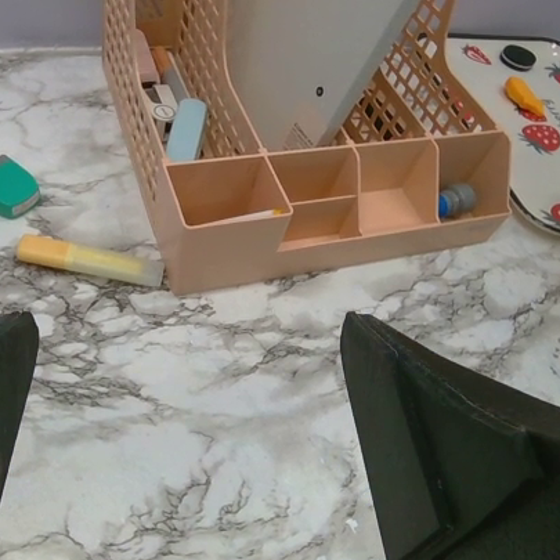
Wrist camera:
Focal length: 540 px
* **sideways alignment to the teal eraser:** Left 172 millimetres
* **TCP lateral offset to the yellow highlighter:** Left 92 millimetres
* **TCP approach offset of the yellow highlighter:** 197 millimetres
